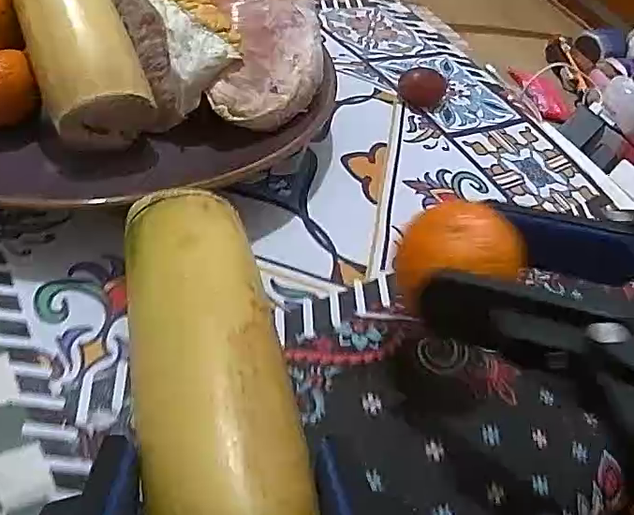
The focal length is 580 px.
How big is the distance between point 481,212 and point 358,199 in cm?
7.4

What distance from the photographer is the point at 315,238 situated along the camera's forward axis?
0.199 m

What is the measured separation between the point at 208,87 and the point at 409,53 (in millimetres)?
175

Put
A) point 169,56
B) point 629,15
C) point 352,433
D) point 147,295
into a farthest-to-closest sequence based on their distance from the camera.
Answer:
point 629,15
point 169,56
point 352,433
point 147,295

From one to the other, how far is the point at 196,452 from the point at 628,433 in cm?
8.1

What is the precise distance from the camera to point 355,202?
0.713 feet

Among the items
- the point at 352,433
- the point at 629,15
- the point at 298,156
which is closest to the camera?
the point at 352,433

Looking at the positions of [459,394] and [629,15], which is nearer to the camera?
[459,394]

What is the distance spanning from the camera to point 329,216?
0.208 meters

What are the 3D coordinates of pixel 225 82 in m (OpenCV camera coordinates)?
(-0.031, -0.061, 0.193)

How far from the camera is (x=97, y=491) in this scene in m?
0.089

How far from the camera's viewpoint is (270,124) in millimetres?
199

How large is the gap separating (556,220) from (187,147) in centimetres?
12.6

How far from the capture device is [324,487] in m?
0.103

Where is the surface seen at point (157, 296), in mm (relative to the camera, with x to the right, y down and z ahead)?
(-36, 9, 128)

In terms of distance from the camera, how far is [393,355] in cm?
17.3

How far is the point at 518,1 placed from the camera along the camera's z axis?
1.145 meters

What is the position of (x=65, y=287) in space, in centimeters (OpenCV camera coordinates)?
(-7.5, 0.8, 16.0)

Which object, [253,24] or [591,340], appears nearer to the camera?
[591,340]

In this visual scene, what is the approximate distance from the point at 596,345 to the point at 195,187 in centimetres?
11.5

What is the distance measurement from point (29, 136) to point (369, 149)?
0.140 m

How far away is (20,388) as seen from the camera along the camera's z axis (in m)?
0.135

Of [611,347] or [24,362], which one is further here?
[24,362]
